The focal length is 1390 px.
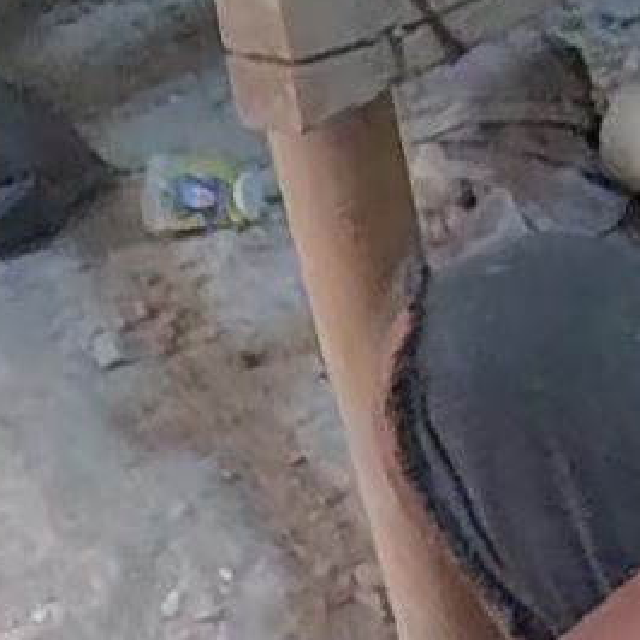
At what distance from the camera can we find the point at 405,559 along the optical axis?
0.647 m

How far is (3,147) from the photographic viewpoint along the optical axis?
109.8cm

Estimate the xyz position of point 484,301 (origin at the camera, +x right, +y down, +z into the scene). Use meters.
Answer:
(0.055, -0.006, 0.479)

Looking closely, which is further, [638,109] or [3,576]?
[638,109]

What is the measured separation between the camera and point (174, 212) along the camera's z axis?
3.613 ft

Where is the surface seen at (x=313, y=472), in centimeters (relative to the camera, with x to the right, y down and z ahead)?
(-0.4, 9.9, 90.8)

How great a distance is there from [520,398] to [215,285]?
0.620 meters

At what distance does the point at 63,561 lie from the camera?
31.83 inches

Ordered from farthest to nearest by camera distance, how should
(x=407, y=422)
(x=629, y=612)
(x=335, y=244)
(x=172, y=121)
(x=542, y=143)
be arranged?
(x=172, y=121)
(x=542, y=143)
(x=335, y=244)
(x=407, y=422)
(x=629, y=612)

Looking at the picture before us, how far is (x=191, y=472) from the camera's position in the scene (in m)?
0.890

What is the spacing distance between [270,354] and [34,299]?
0.192 metres

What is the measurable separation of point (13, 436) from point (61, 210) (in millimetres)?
252

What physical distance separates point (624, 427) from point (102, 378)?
0.565m

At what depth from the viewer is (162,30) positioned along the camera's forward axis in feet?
4.416

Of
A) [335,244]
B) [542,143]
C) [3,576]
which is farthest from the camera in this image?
[542,143]

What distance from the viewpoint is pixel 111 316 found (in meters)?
1.037

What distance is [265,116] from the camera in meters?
0.498

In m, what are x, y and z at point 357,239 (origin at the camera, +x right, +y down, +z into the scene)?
(0.015, -0.032, 0.567)

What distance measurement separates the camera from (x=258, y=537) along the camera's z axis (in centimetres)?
85.2

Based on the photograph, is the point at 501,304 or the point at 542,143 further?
the point at 542,143

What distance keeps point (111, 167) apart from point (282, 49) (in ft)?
2.365

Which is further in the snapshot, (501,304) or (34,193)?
(34,193)

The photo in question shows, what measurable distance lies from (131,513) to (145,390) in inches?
5.08
